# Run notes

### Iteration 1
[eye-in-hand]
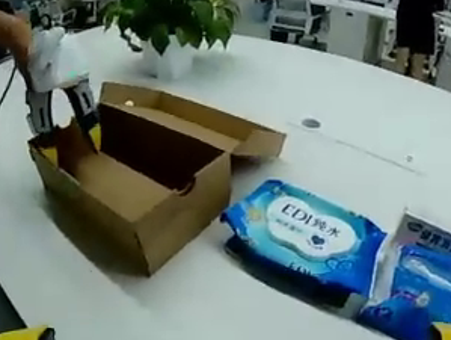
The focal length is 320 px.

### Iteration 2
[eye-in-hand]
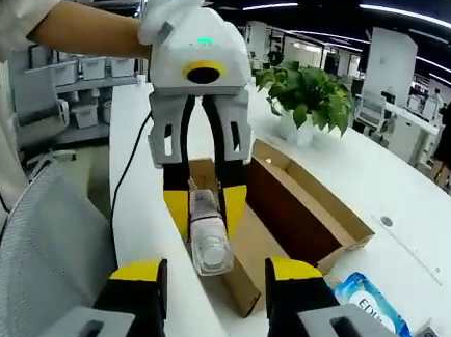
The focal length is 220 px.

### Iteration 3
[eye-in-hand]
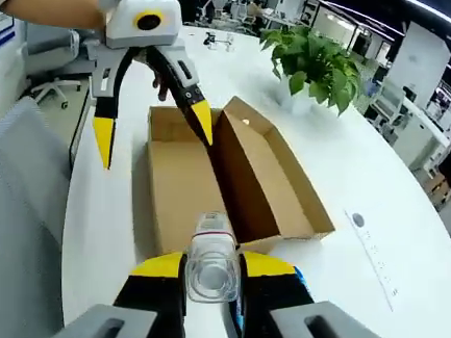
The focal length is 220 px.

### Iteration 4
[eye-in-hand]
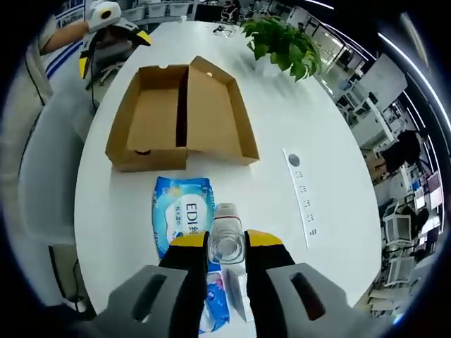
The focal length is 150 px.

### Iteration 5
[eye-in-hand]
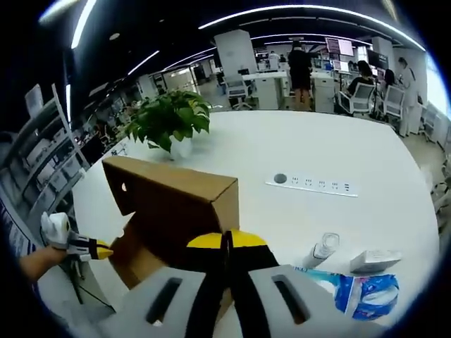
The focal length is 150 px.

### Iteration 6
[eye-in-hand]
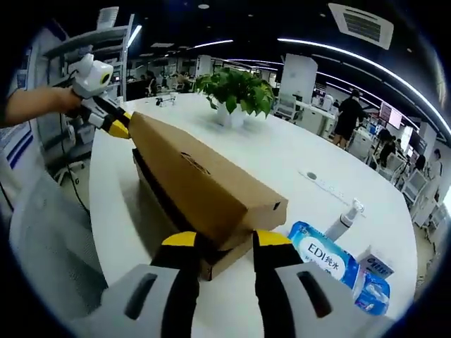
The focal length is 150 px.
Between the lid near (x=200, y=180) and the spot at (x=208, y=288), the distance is 18 centimetres.
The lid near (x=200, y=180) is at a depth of 12 centimetres.
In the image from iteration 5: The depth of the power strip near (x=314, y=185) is 36 centimetres.
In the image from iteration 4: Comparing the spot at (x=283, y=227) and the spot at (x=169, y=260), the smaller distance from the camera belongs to the spot at (x=169, y=260).
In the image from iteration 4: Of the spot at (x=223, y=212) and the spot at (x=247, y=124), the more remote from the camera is the spot at (x=247, y=124).
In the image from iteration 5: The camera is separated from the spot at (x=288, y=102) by 281 centimetres.
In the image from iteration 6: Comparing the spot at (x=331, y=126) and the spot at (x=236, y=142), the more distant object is the spot at (x=331, y=126).
